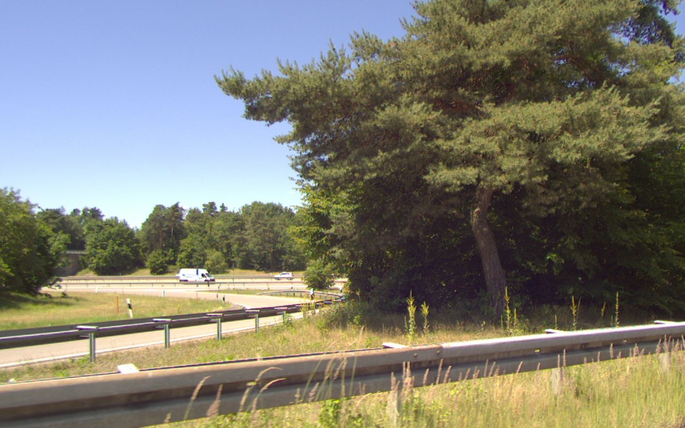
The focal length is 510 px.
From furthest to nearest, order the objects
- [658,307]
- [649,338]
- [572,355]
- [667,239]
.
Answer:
[658,307]
[667,239]
[649,338]
[572,355]

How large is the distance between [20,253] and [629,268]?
43090mm

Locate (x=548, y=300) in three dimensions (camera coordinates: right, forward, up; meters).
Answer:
(5.78, 14.02, -2.32)

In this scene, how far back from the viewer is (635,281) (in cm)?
1376

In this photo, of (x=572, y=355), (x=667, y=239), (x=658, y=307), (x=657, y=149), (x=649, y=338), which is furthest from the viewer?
(x=658, y=307)

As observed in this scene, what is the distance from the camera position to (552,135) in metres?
9.37

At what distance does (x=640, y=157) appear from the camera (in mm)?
14693

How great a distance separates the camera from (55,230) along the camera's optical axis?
50.8m

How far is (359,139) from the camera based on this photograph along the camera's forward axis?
11.0 meters

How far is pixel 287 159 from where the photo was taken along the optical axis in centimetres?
1350

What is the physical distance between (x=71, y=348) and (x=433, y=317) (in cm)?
841

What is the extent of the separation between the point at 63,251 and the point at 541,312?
51.2 meters

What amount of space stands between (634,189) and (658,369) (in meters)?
9.47

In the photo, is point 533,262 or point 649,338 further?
point 533,262

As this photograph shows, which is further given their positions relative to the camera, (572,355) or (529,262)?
(529,262)

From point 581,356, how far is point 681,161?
12.7 m

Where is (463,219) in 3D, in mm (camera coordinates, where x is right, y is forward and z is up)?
(3106, 13040, -128)

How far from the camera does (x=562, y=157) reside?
8.49 metres

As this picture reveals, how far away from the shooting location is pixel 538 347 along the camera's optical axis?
4466 mm

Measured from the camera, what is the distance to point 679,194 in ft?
44.0

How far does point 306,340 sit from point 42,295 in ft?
143

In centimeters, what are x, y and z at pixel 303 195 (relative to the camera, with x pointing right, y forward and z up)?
(-141, 1915, 64)

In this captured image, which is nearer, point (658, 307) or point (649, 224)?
point (649, 224)
